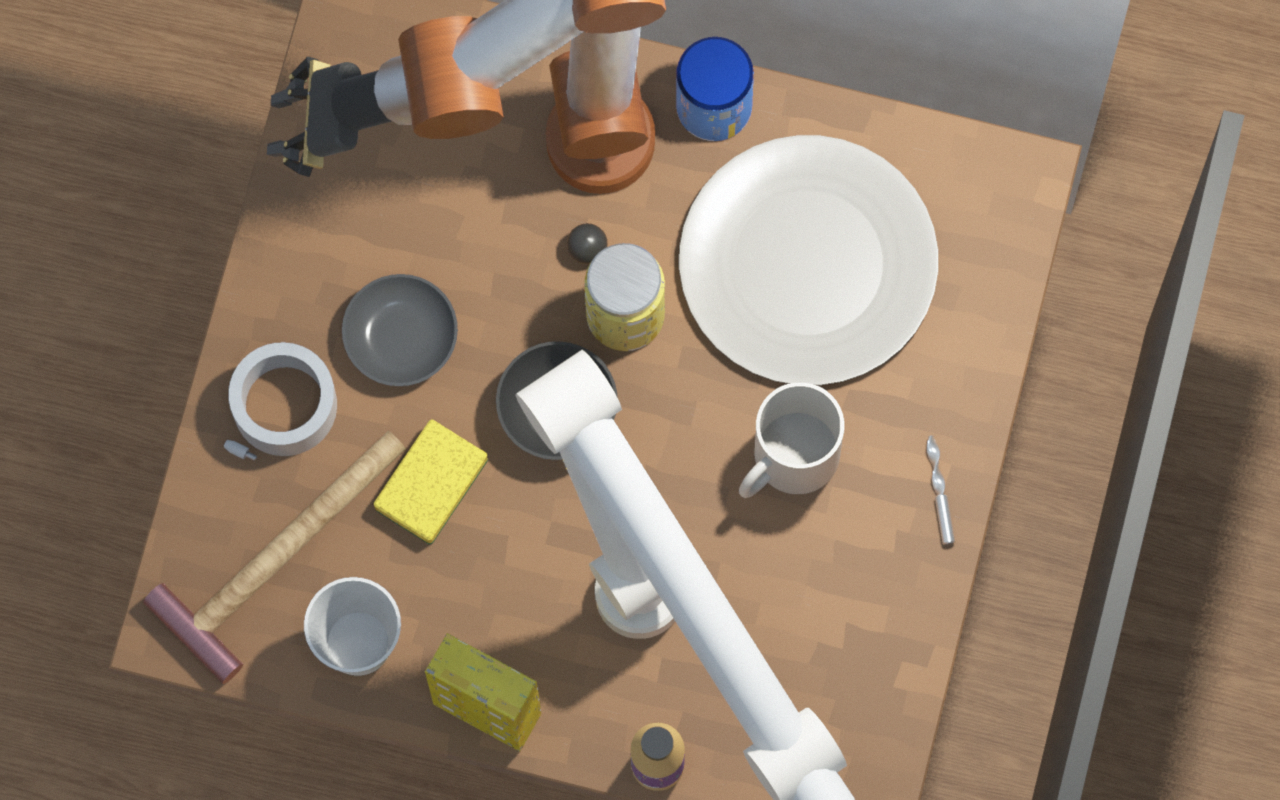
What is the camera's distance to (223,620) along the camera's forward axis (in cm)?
479.9

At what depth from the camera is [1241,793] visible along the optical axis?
5406 millimetres

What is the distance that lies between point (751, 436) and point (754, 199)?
235 mm

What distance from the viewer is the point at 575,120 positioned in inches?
187.33

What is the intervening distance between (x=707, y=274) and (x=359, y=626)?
0.478 metres

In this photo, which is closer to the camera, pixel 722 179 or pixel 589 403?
pixel 589 403

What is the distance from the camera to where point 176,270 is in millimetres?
5553

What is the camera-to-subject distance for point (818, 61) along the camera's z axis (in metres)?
5.265

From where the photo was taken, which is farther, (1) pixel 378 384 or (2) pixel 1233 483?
(2) pixel 1233 483

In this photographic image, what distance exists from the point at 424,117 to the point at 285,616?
1.939 ft

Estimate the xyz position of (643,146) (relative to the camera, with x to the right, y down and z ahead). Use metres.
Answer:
(0.003, -0.245, 4.888)

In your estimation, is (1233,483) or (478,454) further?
(1233,483)

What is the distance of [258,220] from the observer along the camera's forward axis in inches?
193.30

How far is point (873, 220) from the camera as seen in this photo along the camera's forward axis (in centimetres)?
490.0

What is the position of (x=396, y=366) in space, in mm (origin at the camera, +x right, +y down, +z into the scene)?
(-235, -32, 4869)

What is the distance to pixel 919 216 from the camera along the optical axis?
489.0 centimetres

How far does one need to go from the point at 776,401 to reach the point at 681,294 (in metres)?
0.172
